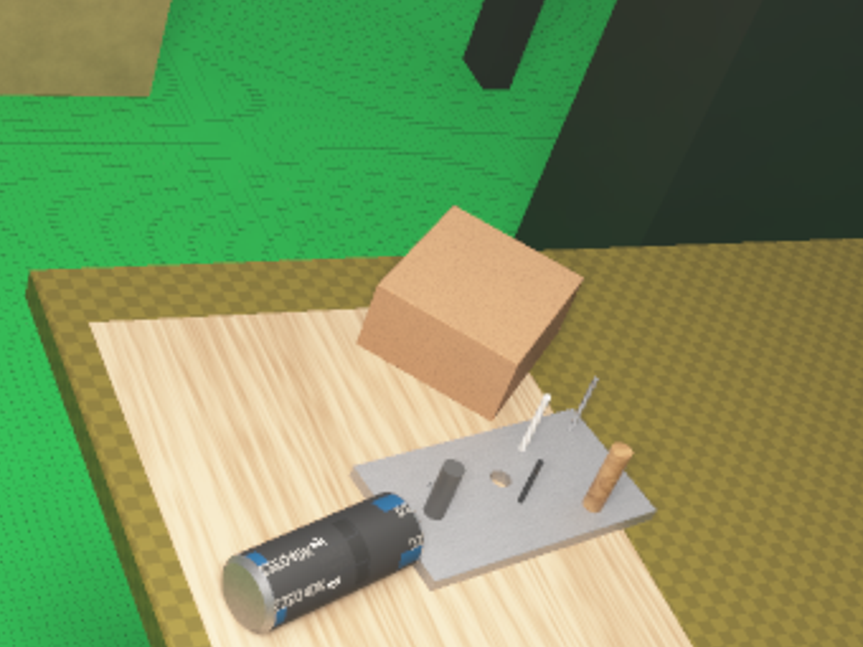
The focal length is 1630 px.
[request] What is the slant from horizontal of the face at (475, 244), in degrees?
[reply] 0 deg.
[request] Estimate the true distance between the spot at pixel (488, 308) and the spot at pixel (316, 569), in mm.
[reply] 306 mm.
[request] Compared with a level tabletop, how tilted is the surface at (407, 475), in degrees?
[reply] 0 deg.
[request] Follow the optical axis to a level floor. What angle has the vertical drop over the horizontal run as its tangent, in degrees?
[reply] 38 deg.
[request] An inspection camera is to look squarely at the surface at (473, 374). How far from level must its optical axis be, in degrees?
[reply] 0 deg.
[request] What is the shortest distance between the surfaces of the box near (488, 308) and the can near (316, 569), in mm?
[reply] 163 mm.
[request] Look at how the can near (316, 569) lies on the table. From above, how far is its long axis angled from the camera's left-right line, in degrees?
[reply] 41 deg.
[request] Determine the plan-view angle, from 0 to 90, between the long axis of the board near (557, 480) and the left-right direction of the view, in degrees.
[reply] 33 deg.
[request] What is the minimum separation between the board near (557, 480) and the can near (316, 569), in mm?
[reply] 7 mm.
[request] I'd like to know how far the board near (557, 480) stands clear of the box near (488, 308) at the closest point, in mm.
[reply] 14 mm.
